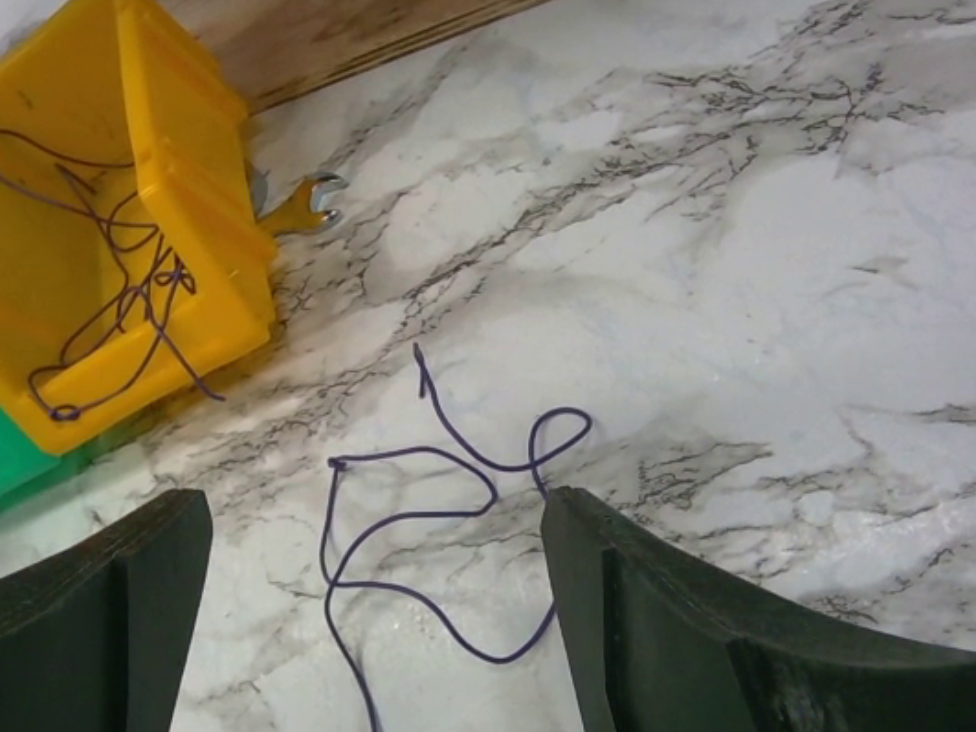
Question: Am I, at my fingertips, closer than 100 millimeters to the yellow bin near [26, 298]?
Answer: no

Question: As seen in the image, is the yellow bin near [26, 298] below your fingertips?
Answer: no

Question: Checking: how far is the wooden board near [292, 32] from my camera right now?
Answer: 365 millimeters

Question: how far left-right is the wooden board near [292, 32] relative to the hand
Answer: 49 millimeters to the left

